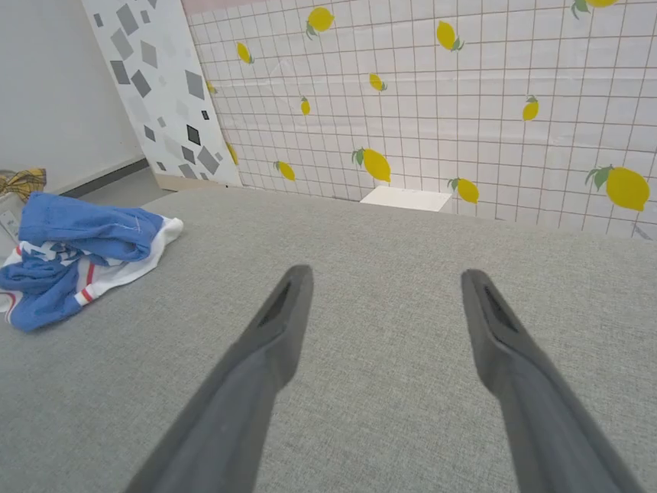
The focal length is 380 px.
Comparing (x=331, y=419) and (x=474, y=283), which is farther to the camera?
(x=331, y=419)

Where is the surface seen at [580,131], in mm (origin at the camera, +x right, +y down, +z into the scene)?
(496, -227, 684)

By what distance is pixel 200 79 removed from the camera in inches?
47.43

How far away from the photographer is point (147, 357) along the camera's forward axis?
12.10 inches

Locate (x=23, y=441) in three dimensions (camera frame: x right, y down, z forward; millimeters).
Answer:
(-207, 133, 274)

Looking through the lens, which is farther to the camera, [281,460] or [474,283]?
[281,460]

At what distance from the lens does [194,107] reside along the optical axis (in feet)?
4.217

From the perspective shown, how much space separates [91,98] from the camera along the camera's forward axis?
1.774 meters

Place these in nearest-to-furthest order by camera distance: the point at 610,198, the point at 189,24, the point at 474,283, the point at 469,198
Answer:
the point at 474,283 → the point at 610,198 → the point at 469,198 → the point at 189,24

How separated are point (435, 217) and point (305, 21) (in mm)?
725

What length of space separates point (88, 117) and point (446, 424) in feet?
6.752

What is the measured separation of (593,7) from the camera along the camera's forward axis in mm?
578

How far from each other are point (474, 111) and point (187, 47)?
2.876ft

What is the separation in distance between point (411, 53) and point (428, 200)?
335 millimetres

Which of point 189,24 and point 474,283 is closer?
point 474,283

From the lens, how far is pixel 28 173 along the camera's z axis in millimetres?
1318

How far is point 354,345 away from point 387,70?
0.760 metres

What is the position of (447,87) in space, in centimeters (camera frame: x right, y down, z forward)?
(26.0, -34.7, 79.2)

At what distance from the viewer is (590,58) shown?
0.617 meters

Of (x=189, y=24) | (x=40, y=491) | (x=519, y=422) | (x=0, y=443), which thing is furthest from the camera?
(x=189, y=24)

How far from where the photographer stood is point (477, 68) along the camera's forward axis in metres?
0.737

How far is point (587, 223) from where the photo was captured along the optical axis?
0.752 metres

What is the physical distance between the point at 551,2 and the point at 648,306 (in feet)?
2.038
